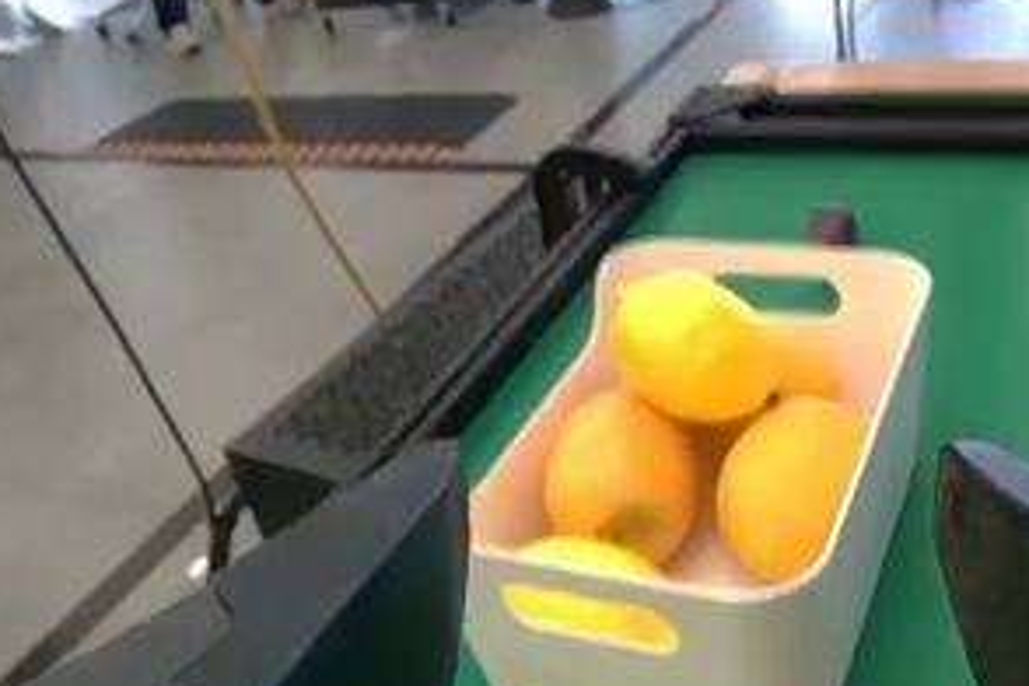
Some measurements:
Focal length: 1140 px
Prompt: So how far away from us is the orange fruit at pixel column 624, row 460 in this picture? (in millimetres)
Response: 408mm

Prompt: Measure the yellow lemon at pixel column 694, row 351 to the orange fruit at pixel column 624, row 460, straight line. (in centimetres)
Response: 4.6cm

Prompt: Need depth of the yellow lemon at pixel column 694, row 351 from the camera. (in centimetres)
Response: 40.6cm

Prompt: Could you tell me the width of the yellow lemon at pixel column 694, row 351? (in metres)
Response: 0.067m

